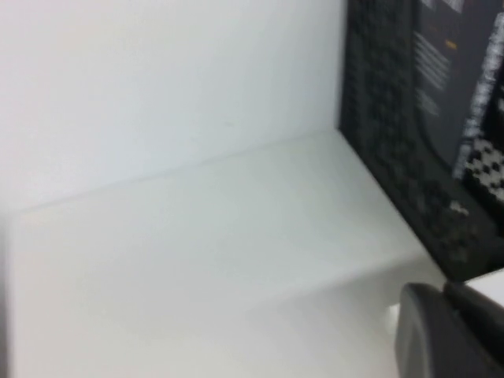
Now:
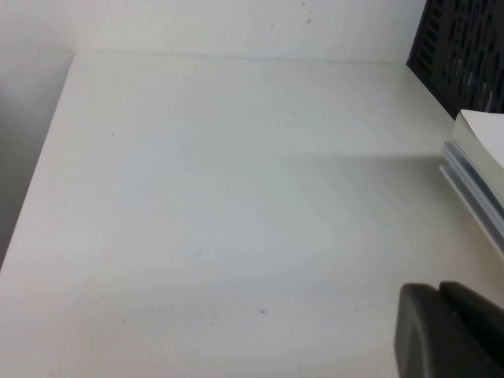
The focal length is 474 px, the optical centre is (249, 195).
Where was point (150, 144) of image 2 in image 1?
[114, 342]
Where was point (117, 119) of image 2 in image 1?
[77, 315]
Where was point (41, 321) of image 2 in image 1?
out of view
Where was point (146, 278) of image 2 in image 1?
out of view
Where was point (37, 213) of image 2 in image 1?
out of view
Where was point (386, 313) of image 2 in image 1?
out of view
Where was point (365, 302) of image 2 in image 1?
out of view
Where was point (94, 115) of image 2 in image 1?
[55, 316]
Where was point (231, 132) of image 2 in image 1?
[188, 298]
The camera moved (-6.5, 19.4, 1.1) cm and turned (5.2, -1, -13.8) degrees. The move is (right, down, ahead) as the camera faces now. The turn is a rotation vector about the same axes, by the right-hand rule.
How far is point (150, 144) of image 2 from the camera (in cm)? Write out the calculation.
In image 1: (114, 342)
Lens distortion: small
Without the rotation = (114, 342) rotated by (-5.2, 1, 13.8) degrees = (82, 352)
Parallax in y = 352 - 144 = 208 px
Pixels from centre = 352 - 195 = 157 px
Depth = (focal length * move down - pixels from centre * move ahead) / parallax = (474 * 19.4 - 157 * 1.1) / 208 = (9195.6 - 172.7) / 208 = 9022.9 / 208 = 43.4 cm
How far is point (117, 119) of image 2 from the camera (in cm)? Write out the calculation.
In image 1: (77, 315)
Lens distortion: small
Without the rotation = (77, 315) rotated by (-5.2, 1, 13.8) degrees = (53, 316)
Parallax in y = 316 - 119 = 197 px
Pixels from centre = 316 - 195 = 121 px
Depth = (focal length * move down - pixels from centre * move ahead) / parallax = (474 * 19.4 - 121 * 1.1) / 197 = (9195.6 - 133.1) / 197 = 9062.5 / 197 = 46.0 cm
